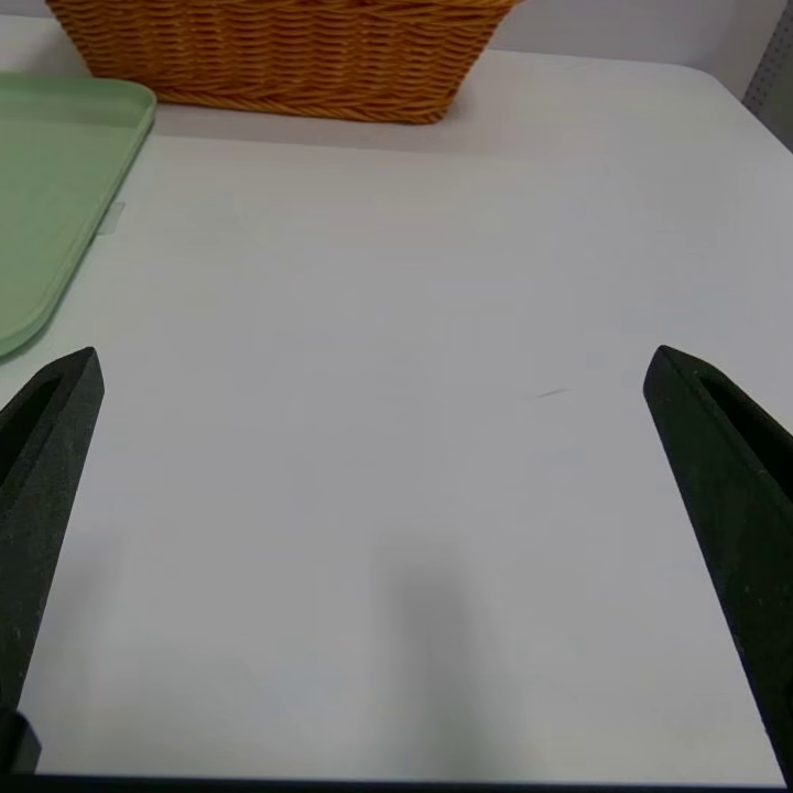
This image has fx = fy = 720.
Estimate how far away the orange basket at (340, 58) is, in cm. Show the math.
True size ~ 23.3 cm
Edge pixels: (86, 61), (473, 61)
Size in pixels = 473 - 86 = 387 px
Distance = focal length * true size / size in pixels = 720 * 23.3 / 387 = 43.3 cm
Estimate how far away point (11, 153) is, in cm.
38.7
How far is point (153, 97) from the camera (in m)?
0.427
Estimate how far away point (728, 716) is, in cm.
18.5
